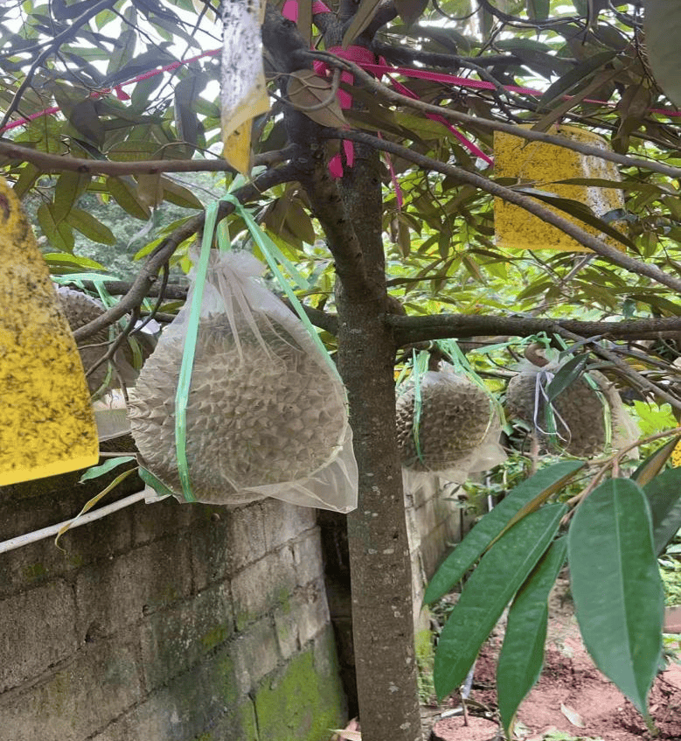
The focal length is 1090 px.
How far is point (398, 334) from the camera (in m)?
1.885
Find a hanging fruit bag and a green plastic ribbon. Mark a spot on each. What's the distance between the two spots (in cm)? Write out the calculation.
Hanging fruit bag: pixel (242, 394), depth ≈ 126.4 cm
Green plastic ribbon: pixel (191, 354), depth ≈ 122.5 cm
Difference in the image plane ≈ 7.1 cm
Depth difference = 126.4 - 122.5 = 3.9 cm
Distance = √(difference in the image plane² + depth difference²) = √(7.1² + 3.9²) = 8.1 cm
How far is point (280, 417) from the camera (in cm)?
128.0
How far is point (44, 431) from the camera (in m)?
0.964
